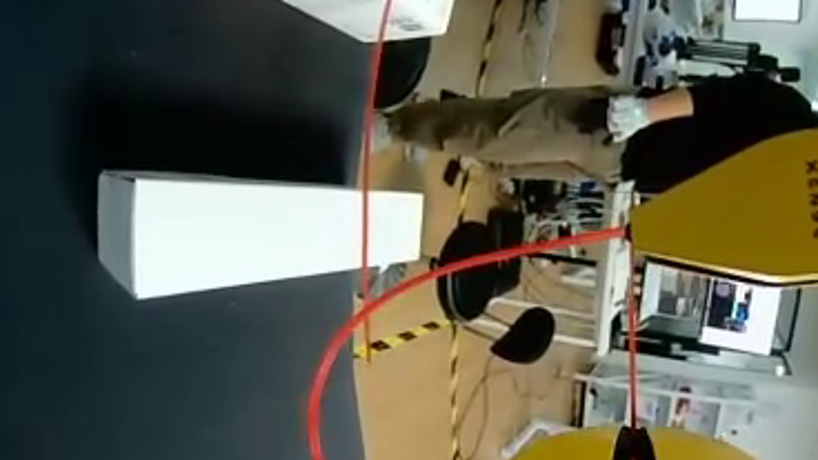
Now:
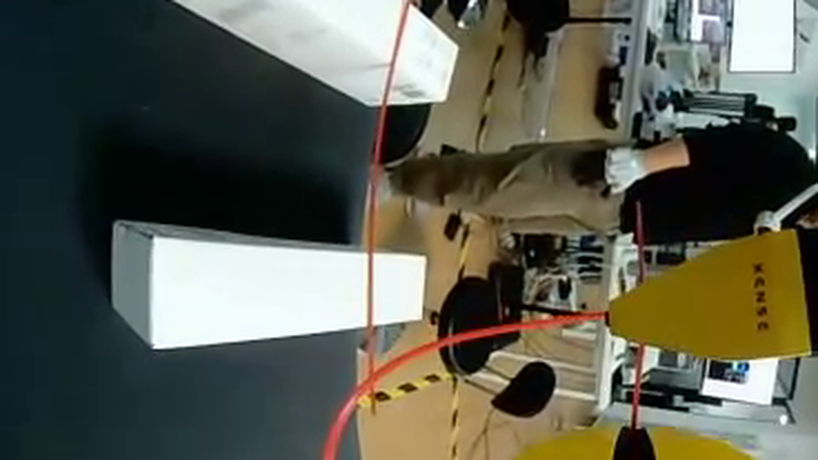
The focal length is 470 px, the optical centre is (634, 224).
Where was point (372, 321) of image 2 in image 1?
[367, 261]
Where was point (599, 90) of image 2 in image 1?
[601, 36]
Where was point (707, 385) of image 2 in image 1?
[706, 333]
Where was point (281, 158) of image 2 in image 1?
[273, 98]
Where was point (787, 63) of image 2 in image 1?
[793, 12]
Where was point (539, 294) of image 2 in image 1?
[538, 239]
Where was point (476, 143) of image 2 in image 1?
[476, 88]
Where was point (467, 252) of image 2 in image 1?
[467, 197]
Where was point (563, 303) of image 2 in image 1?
[563, 249]
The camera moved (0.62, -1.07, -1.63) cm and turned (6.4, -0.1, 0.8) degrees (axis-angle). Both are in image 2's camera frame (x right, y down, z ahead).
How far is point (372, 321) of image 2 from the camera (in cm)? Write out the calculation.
Same point in image 1: (367, 261)
Lens distortion: too large to triangulate
Estimated depth ≈ 33.7 cm
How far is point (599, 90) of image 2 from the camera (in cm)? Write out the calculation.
Same point in image 1: (601, 36)
Lens distortion: too large to triangulate
Estimated depth ≈ 376.9 cm
